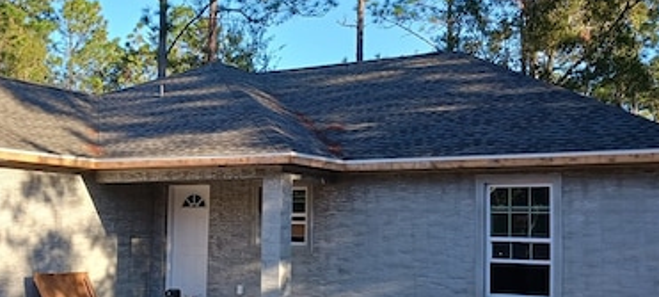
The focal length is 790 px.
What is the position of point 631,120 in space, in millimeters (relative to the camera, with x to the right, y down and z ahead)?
(4309, -394, 11992)

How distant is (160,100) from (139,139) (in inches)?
94.9

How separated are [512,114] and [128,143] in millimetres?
6439

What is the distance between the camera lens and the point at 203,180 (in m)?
12.7

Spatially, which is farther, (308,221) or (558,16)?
(558,16)

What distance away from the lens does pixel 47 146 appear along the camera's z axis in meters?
12.2

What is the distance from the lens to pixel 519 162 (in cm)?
1130

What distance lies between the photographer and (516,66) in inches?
1058

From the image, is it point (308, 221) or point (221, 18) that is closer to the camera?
point (308, 221)

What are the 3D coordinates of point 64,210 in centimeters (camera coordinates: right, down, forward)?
(-433, 101, 1259)

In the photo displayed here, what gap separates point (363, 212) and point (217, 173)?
242 centimetres

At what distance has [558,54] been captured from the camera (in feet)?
84.2

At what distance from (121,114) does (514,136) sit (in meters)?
7.72

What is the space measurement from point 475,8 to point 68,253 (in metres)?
17.9

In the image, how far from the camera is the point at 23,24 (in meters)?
39.1

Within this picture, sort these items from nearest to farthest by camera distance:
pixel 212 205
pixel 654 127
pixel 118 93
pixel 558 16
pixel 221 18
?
pixel 654 127 → pixel 212 205 → pixel 118 93 → pixel 558 16 → pixel 221 18

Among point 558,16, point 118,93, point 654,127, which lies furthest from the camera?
point 558,16

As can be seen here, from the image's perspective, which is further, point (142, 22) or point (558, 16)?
point (142, 22)

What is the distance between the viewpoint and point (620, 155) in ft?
35.1

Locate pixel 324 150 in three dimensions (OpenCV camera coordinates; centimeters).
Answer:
(-10, 3, 1275)

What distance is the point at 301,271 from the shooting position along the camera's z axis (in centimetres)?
1315

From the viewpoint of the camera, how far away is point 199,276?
46.5ft

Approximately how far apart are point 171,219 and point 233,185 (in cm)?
155
